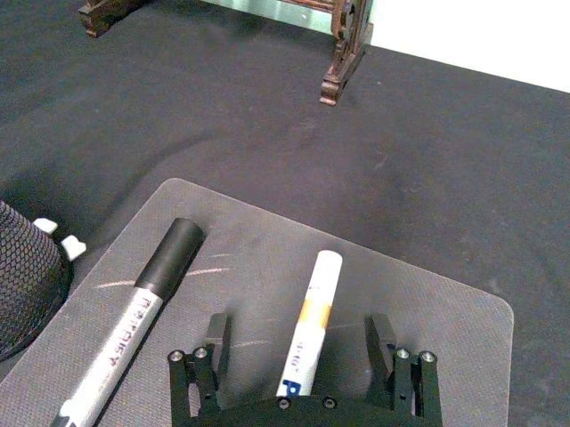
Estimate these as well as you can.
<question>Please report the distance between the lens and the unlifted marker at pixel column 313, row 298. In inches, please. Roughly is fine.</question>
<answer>7 inches</answer>
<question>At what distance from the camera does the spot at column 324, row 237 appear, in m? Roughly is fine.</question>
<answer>0.22 meters</answer>
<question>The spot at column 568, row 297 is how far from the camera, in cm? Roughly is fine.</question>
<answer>19 centimeters</answer>
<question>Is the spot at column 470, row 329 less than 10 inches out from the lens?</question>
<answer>Yes</answer>
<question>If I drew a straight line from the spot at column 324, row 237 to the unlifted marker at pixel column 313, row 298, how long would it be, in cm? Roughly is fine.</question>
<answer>5 centimeters</answer>
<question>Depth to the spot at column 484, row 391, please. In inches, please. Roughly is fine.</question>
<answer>7 inches</answer>
